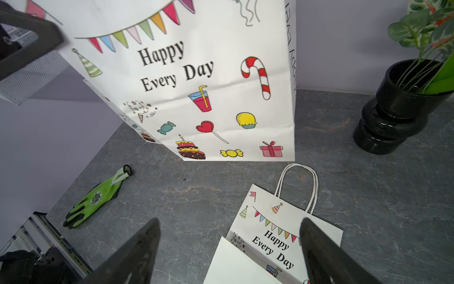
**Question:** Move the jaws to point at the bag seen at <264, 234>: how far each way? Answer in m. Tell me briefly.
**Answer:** It needs 0.079 meters to the right and 0.255 meters down.

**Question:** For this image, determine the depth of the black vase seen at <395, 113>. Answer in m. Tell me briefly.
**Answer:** I'd estimate 0.298 meters.

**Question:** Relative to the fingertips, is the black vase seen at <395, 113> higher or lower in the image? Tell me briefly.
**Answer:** The black vase seen at <395, 113> is higher in the image.

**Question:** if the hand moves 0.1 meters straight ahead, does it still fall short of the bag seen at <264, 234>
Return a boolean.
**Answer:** true

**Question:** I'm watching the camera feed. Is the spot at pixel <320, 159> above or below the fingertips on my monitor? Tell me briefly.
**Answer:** In the picture, the spot at pixel <320, 159> is above the fingertips.

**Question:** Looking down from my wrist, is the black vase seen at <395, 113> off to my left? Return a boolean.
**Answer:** false

